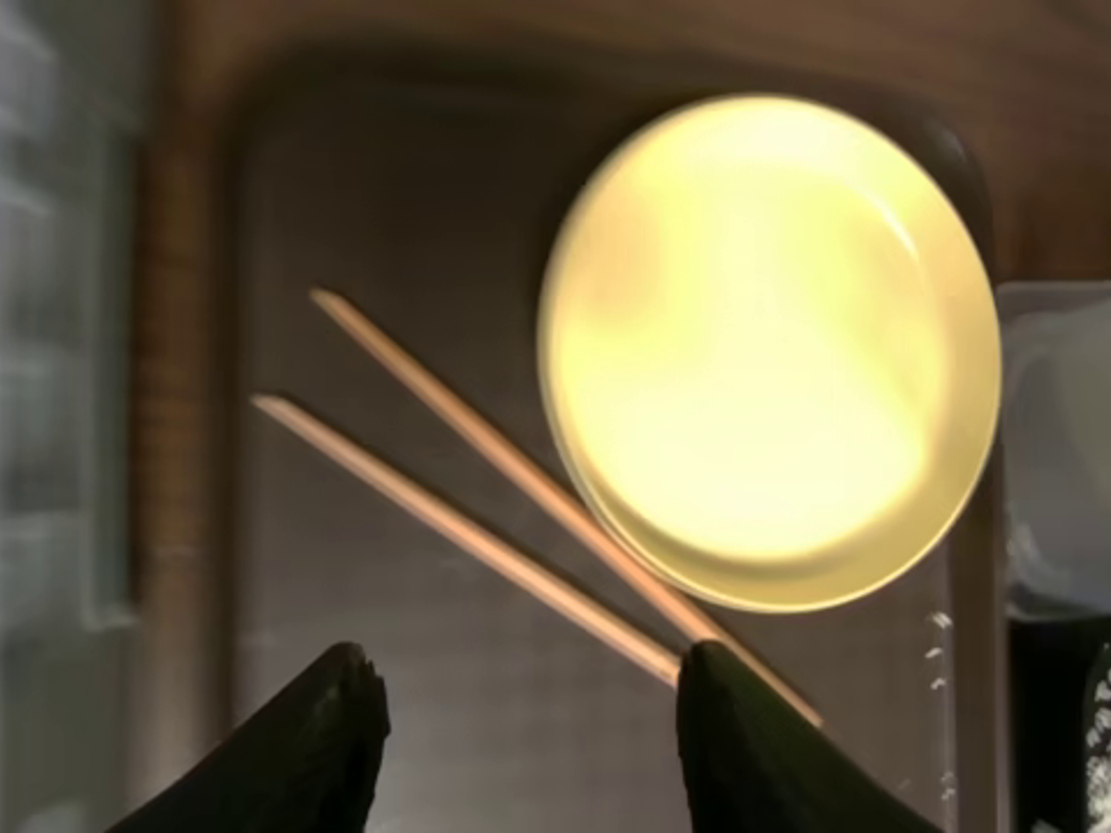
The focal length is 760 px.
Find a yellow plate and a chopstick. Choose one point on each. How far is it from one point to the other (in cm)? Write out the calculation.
Yellow plate: at (771, 332), depth ≈ 28.5 cm
Chopstick: at (503, 454), depth ≈ 26.0 cm
Difference across the image ≈ 11.1 cm
Depth difference = 28.5 − 26.0 = 2.5 cm
Straight-line distance = √(difference across the image² + depth difference²) = √(11.1² + 2.5²) = 11.4 cm
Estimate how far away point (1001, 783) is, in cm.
29.8
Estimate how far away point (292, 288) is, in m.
0.25
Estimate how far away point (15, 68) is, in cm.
17.5
